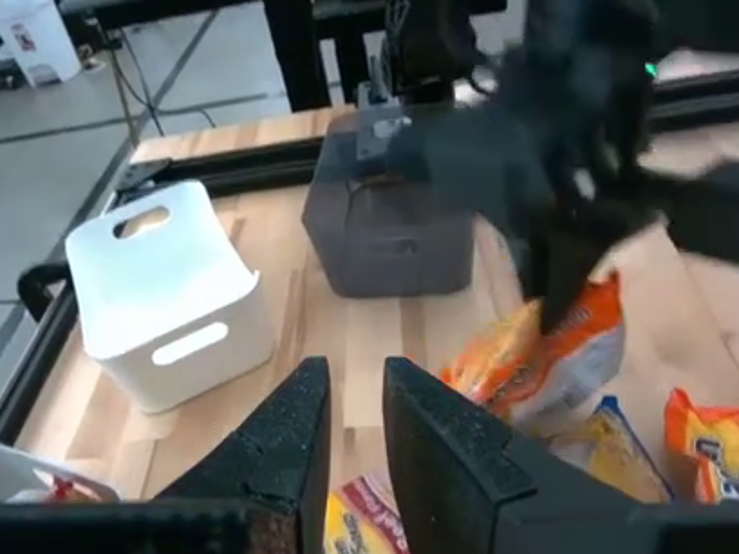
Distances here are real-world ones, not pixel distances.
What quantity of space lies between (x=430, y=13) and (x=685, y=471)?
409 millimetres

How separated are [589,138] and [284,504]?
219 mm

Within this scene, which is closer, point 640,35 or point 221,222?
point 640,35

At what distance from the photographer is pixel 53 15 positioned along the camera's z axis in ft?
10.749

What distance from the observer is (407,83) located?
1.902ft

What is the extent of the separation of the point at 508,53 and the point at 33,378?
17.69 inches

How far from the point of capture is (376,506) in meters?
0.333

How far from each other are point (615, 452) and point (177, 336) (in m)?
0.280

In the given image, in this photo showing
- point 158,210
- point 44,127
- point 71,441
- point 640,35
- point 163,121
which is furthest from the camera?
point 44,127

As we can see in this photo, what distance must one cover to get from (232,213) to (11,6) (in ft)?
11.617

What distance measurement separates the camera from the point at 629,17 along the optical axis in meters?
0.223

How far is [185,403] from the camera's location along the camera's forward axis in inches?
17.60

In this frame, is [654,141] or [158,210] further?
[654,141]

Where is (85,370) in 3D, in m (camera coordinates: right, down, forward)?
(-0.250, 0.083, 0.488)

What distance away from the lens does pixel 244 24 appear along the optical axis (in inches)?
143.76

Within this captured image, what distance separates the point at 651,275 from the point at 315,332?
0.267 metres

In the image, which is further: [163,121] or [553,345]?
[163,121]

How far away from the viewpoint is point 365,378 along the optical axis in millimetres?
443

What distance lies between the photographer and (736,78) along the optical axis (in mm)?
633

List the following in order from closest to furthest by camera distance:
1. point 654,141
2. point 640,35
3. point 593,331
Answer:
point 640,35 < point 593,331 < point 654,141

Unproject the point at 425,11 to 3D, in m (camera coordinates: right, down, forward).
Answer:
(0.048, -0.236, 0.528)

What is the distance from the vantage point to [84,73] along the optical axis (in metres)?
3.618

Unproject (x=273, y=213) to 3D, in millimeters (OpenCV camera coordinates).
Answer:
(-104, -68, 622)
